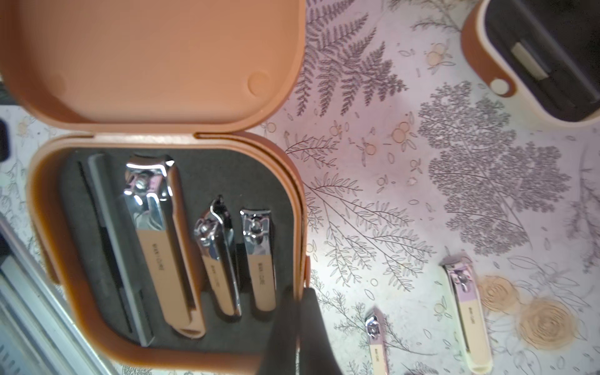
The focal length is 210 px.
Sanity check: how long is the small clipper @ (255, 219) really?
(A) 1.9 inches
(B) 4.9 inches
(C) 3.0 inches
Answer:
(A) 1.9 inches
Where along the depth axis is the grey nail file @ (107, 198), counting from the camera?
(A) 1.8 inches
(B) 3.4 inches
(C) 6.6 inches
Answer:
(B) 3.4 inches
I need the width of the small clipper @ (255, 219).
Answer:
0.4 inches
